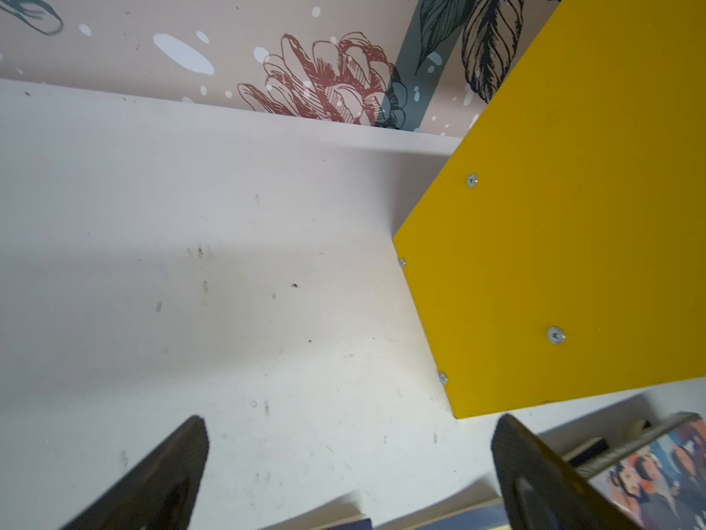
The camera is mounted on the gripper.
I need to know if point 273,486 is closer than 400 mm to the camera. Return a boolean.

True

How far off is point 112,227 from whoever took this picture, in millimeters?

Approximately 280 mm.

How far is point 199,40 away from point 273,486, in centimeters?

Approximately 44.2 cm.

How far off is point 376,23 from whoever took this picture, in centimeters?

Approximately 38.4 cm.

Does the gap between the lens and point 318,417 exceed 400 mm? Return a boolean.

False

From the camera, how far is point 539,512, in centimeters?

Approximately 7.8 cm.

